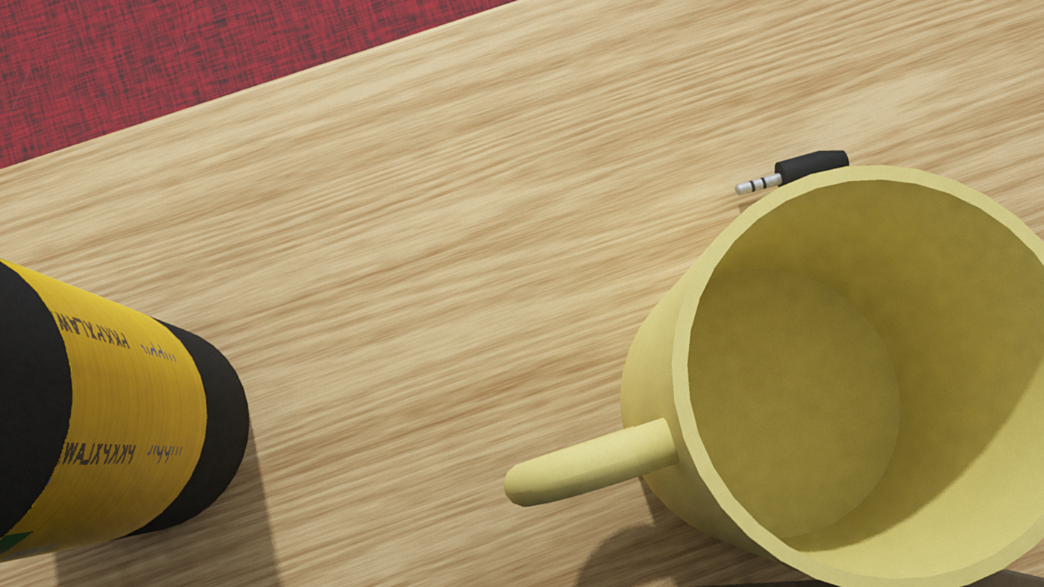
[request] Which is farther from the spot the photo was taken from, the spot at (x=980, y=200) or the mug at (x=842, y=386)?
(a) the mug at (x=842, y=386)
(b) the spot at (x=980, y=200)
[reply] (a)
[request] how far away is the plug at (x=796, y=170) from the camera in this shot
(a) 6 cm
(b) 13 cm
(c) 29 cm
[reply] (c)
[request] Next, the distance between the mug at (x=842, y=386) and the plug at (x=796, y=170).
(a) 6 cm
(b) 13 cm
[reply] (a)
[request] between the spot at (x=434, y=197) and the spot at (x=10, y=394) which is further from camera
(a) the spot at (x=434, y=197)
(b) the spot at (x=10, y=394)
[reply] (a)
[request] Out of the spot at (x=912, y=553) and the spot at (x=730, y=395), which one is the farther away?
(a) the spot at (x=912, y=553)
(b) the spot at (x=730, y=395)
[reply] (b)
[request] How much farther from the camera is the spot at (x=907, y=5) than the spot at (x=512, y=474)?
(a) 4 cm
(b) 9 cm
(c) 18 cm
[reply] (b)
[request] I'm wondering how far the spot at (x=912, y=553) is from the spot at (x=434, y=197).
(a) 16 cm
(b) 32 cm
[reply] (a)
